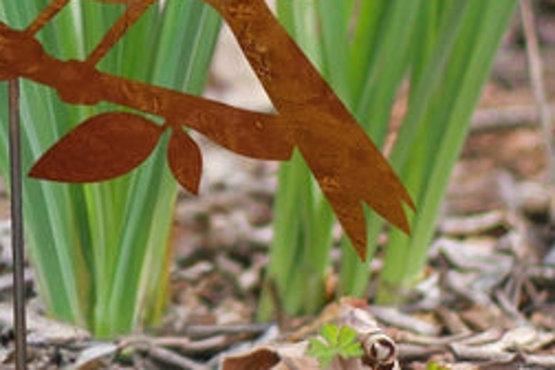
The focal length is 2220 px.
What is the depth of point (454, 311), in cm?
72.4
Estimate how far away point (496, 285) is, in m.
0.751
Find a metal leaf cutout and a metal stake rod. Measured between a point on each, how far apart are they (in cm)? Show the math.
Metal leaf cutout: at (100, 148), depth ~ 62.2 cm
Metal stake rod: at (18, 316), depth ~ 60.6 cm
Offset in the image plane ~ 4.9 cm
Depth offset = 62.2 - 60.6 = 1.6 cm
Distance = sqrt(offset in the image plane**2 + depth offset**2) = sqrt(4.9**2 + 1.6**2) = 5.2 cm
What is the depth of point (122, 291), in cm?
70.5
